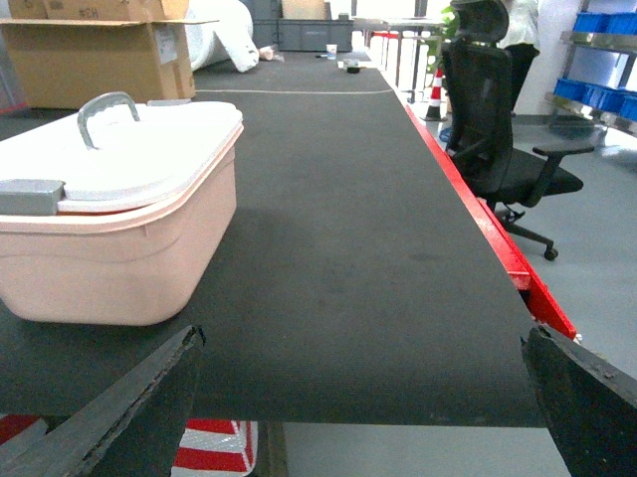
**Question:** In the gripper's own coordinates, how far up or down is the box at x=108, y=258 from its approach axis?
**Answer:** 0.112 m down

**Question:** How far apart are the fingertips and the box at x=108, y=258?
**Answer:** about 0.313 m

